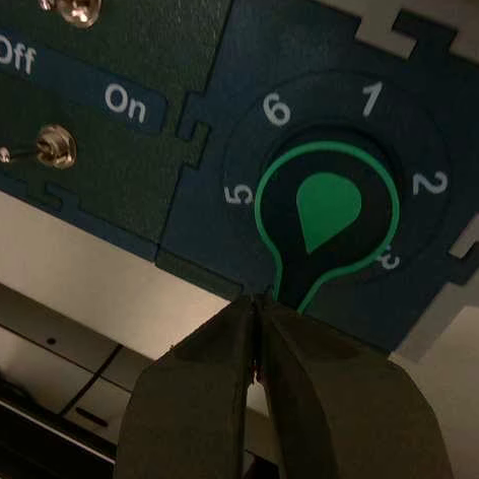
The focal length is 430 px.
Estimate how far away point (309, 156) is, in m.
0.119
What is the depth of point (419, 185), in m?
0.133
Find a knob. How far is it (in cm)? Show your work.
Location: (327, 211)
Edges: (261, 237), (398, 202)
Size in pixels = √((398 − 261)² + (237 − 202)²) = 141 px
Real size ≈ 4.0 cm
Depth = focal length × real size ÷ size in pixels = 430 × 4.0 ÷ 141 = 12.2 cm
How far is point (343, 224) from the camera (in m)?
0.124
